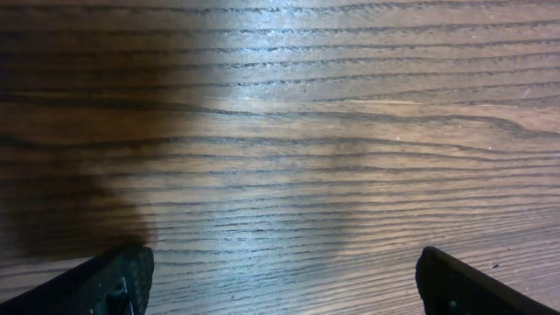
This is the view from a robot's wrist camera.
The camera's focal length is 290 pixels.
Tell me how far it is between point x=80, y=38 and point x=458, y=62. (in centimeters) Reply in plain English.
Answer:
From point x=80, y=38 to point x=458, y=62 it is 13.3 centimeters.
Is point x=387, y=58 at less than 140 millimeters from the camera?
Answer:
yes
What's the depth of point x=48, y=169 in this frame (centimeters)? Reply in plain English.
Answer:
In camera coordinates, point x=48, y=169 has a depth of 8.4 centimeters.
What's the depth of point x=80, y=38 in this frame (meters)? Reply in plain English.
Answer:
The z-distance from the camera to point x=80, y=38 is 0.076 meters.
